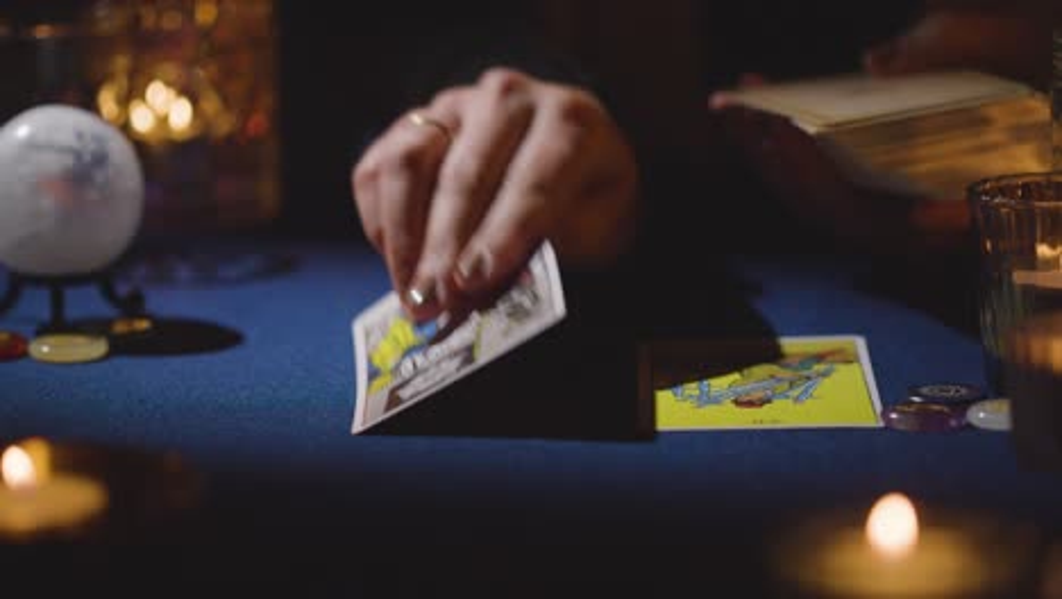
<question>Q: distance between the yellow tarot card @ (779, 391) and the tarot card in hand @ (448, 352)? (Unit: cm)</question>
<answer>10.4 cm</answer>
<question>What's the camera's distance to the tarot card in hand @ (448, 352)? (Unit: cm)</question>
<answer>67.6 cm</answer>
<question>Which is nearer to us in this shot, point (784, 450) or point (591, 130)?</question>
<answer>point (784, 450)</answer>
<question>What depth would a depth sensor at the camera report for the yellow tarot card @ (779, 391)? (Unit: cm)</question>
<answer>67.9 cm</answer>
